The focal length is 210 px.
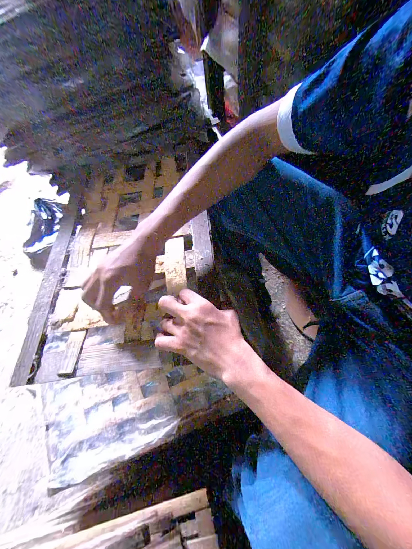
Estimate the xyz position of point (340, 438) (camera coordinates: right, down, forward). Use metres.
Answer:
(0.137, 0.168, 0.215)

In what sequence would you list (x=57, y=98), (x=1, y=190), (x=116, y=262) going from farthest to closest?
(x=1, y=190)
(x=57, y=98)
(x=116, y=262)

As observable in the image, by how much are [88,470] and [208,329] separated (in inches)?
18.62

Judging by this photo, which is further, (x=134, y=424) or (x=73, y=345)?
(x=134, y=424)

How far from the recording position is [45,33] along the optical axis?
34.4 centimetres

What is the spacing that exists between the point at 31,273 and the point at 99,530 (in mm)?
934

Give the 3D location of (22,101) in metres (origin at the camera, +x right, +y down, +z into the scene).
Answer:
(-0.430, -0.405, 0.491)

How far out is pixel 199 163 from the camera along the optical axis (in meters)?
0.329

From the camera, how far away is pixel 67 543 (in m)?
0.419

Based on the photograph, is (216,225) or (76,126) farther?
(76,126)

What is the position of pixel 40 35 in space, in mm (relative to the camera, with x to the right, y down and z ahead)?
(-274, -398, 348)

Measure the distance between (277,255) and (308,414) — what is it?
0.924 ft

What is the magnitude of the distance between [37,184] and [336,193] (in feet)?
4.668

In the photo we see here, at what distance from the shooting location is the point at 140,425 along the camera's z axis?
1.581ft

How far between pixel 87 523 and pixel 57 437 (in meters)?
0.187

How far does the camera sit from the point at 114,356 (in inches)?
12.54

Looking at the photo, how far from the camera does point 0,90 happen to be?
0.470 m

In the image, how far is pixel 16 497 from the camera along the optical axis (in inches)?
24.52

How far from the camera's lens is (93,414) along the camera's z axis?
1.648ft

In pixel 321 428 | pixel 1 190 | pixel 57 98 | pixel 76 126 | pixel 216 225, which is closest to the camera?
pixel 321 428

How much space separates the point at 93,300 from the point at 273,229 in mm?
342

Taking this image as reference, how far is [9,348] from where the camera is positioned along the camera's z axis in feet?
2.675

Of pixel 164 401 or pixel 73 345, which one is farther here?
pixel 164 401
